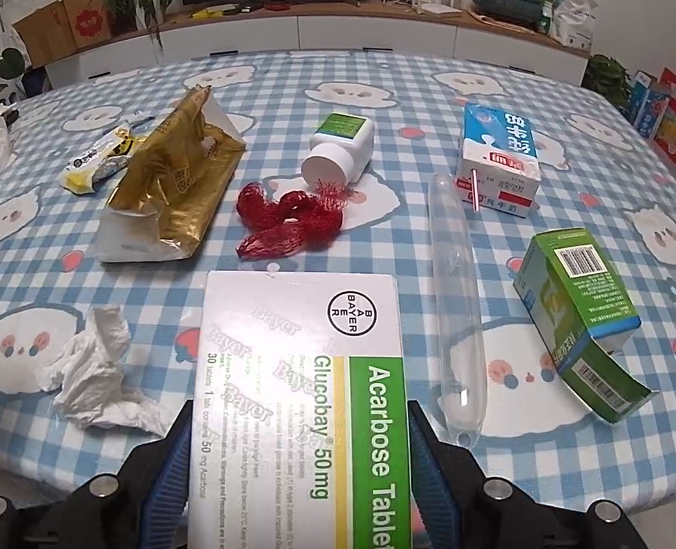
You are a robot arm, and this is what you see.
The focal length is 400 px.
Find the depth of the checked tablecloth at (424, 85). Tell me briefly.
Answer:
468 millimeters from the camera.
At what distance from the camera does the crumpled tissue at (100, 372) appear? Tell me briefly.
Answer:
It's 160 millimeters away.
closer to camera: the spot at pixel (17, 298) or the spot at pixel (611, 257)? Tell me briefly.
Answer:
The spot at pixel (17, 298) is closer.
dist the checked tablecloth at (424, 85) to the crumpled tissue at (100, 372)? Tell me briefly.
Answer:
That's roughly 482 millimeters.
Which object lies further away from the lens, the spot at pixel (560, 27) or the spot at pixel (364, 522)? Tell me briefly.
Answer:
the spot at pixel (560, 27)
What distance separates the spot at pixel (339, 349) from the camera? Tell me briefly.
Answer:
113 millimeters, roughly.
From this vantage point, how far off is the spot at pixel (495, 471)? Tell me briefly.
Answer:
Estimated at 177 millimeters.
